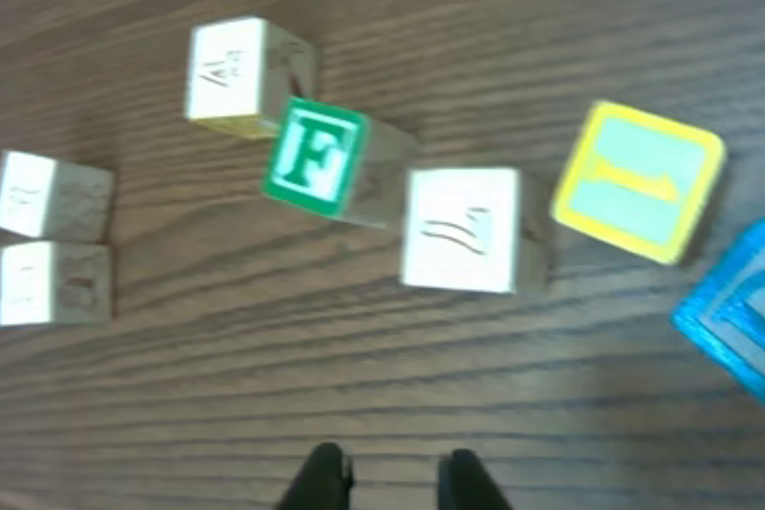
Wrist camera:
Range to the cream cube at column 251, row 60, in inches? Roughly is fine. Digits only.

8

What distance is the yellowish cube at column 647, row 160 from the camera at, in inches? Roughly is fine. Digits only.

6

